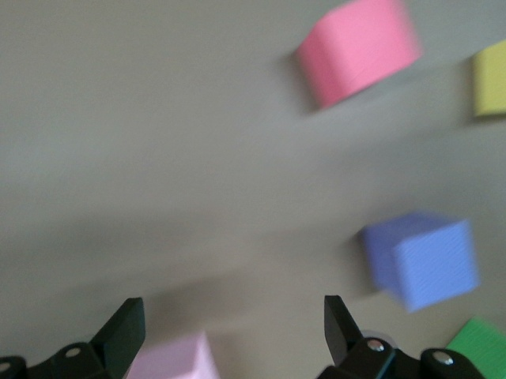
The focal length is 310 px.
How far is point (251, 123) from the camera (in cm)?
27.8
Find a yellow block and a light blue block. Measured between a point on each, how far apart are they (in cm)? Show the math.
Yellow block: at (489, 62), depth ≈ 29.5 cm
Light blue block: at (421, 253), depth ≈ 24.1 cm
Gap in the image plane ≈ 19.9 cm
Depth gap = 29.5 - 24.1 = 5.4 cm
Straight-line distance = sqrt(gap in the image plane^2 + depth gap^2) = sqrt(19.9^2 + 5.4^2) = 20.6 cm
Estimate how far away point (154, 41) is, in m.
0.263
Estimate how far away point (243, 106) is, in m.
0.276
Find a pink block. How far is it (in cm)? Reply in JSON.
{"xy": [362, 43], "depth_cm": 22.4}
